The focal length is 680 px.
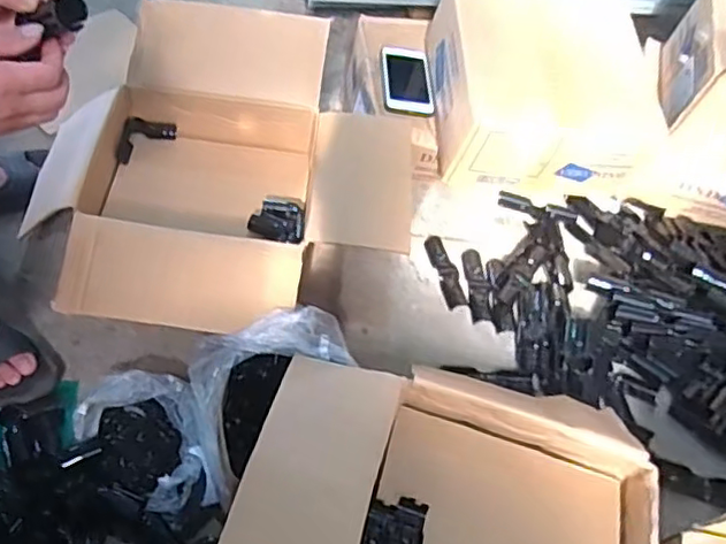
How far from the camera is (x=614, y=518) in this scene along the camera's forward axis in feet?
2.645

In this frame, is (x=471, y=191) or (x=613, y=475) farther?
(x=471, y=191)

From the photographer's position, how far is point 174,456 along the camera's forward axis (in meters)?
0.795

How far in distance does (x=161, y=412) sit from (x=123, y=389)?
0.185 feet

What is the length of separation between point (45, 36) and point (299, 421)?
46.8 centimetres

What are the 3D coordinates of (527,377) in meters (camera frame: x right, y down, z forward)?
(0.218, 0.146, 0.977)

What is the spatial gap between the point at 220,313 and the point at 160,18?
1.621ft

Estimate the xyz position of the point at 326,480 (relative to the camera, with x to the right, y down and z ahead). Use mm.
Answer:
(-41, 216, 698)

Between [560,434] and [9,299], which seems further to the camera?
[9,299]

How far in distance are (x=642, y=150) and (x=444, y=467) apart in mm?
580

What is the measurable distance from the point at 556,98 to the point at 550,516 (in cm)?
55.7

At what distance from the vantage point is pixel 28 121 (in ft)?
1.911

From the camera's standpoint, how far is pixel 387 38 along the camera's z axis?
119.8 cm

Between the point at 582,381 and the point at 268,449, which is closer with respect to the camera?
the point at 268,449

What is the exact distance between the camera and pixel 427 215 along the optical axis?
3.809 ft

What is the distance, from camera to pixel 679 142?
1121 millimetres

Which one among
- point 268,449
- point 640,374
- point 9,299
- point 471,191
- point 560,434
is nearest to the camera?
point 268,449

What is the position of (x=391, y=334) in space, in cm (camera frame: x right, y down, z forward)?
(3.6, 9.1, 99.5)

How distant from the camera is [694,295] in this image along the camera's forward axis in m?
1.068

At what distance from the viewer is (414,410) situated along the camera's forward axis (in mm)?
823

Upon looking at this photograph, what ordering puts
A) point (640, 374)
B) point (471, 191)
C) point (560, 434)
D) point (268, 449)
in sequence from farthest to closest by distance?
point (471, 191), point (640, 374), point (560, 434), point (268, 449)

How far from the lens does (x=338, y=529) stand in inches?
26.38

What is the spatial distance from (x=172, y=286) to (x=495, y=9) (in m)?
0.642
